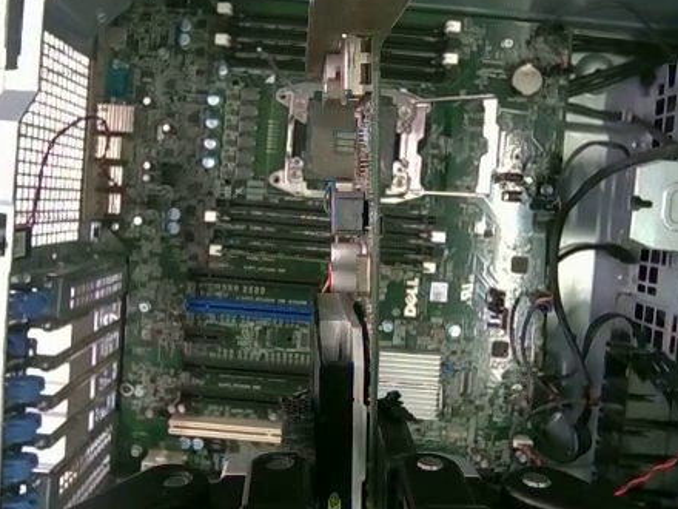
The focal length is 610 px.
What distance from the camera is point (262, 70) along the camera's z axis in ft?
1.30

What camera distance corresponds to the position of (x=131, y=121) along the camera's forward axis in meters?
0.37

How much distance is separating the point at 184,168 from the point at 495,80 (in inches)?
8.47

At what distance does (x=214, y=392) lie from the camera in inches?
16.27

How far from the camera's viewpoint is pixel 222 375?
0.41 m

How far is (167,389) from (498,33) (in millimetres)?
327

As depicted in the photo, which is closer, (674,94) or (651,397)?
(651,397)

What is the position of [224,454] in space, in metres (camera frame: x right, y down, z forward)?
(-0.078, 0.136, 0.414)

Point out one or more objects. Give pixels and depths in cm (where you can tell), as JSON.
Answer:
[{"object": "gpu", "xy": [347, 366]}, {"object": "green motherboard", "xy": [211, 227], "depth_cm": 40.1}]

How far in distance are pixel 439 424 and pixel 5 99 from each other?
32.6 centimetres

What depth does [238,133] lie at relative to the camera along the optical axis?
399mm

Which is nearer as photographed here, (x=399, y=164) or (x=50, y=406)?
(x=50, y=406)

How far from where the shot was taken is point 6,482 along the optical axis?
0.937 ft

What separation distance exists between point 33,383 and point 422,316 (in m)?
0.24

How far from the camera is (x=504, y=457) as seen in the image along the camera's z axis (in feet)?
1.39

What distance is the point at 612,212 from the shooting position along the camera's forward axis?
0.42 m

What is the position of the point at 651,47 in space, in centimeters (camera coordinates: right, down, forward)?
(21.2, -14.1, 41.3)

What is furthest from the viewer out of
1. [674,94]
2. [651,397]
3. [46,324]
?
[674,94]
